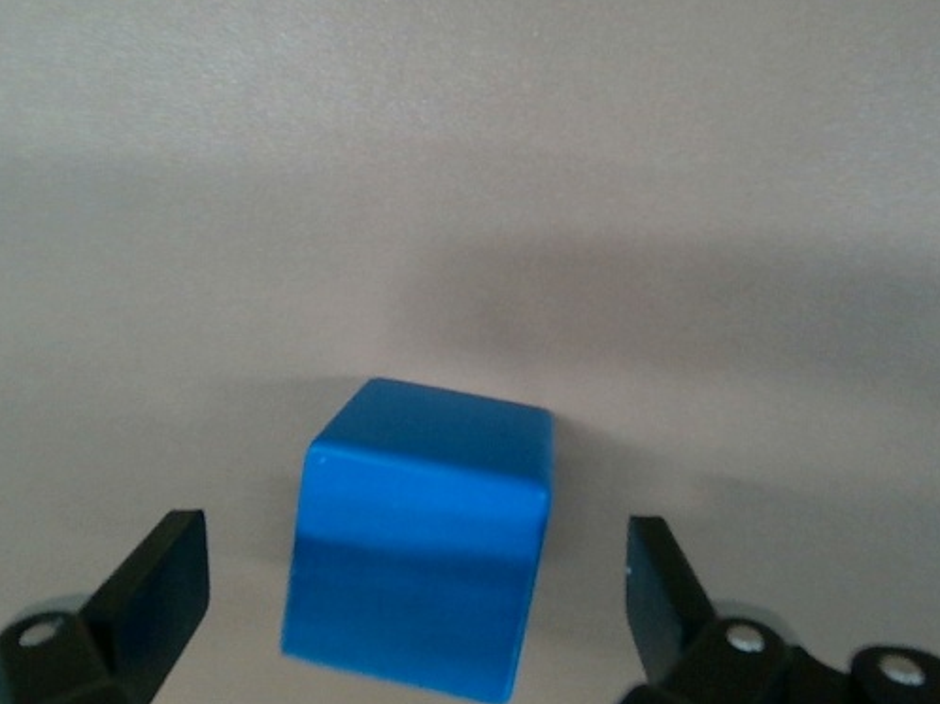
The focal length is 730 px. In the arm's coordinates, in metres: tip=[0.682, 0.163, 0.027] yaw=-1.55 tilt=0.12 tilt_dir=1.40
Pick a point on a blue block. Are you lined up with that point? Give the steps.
Blue block: pixel (427, 482)
Spot straight below the gripper: (424, 534)
Offset right in the image ≈ 0.005 m
Offset up in the image ≈ 0.021 m
Image right, in the arm's axes = (cos(yaw), sin(yaw)) = (cos(-1.55), sin(-1.55)) = (0.021, -1.000)
Image up, in the arm's axes = (-sin(yaw), cos(yaw)) = (1.000, 0.021)
Move = offset right * image right + offset up * image up = 0.005 * (0.021, -1.000) + 0.021 * (1.000, 0.021) = (0.021, -0.005) m
Goal = tip + move = (0.682, 0.163) + (0.021, -0.005) = (0.703, 0.158) m
Length of the move = sqrt(0.021^2 + (-0.005)^2) = 0.022 m
Lined up (within 0.02 m)? 0.022 >= 0.02, so no
